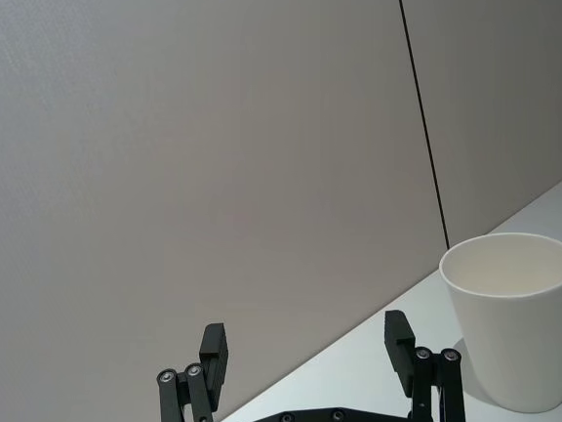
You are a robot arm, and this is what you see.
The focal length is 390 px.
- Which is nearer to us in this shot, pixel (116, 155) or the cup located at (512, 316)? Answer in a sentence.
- The nearer to the camera, of pixel (116, 155) and the cup located at (512, 316), is the cup located at (512, 316).
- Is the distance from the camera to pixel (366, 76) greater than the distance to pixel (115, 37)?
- Yes.
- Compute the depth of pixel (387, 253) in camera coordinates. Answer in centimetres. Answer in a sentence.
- Seen from the camera, pixel (387, 253) lies at a depth of 45.7 cm.
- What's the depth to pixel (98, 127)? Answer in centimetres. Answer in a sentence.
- The depth of pixel (98, 127) is 28.6 cm.
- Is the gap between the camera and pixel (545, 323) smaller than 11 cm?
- No.
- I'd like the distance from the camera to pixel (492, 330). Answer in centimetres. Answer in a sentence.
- The camera sees pixel (492, 330) at a depth of 25.5 cm.
